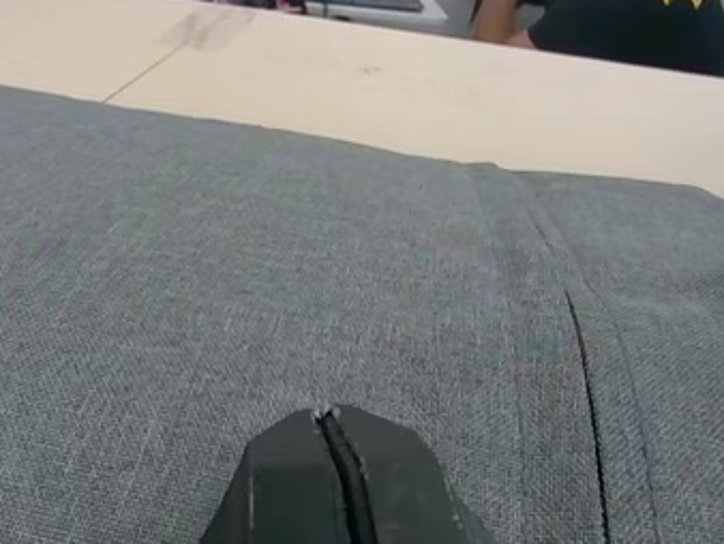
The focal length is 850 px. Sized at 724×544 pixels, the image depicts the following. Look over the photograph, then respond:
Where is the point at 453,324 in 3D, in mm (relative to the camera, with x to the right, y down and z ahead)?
(15, 9, 144)

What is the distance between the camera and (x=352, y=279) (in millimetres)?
155

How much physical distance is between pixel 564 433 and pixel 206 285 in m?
0.064

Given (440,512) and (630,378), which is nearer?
(440,512)

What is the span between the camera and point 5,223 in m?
0.159

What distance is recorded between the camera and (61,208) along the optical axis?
6.67 inches

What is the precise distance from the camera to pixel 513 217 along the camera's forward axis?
19.8cm

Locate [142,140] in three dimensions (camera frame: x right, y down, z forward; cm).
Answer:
(-5.7, -3.4, 21.5)

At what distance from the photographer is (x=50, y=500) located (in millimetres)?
97

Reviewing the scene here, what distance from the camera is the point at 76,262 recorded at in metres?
0.147

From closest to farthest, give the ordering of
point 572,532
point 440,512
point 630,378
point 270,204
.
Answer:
point 440,512
point 572,532
point 630,378
point 270,204

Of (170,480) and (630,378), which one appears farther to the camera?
(630,378)

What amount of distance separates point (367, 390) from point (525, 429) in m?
0.023

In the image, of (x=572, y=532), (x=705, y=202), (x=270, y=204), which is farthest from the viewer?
(x=705, y=202)

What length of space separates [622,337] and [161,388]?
0.247ft

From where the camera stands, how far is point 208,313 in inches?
5.38

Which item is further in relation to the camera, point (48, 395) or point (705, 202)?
point (705, 202)

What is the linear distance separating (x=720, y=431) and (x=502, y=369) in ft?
0.104

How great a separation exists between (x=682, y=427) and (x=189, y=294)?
0.259 ft

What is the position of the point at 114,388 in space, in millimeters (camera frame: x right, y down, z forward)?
(-35, 17, 116)

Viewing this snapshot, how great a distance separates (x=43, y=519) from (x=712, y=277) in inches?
5.43

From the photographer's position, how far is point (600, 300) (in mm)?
156

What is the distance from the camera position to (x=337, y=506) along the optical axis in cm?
7.0
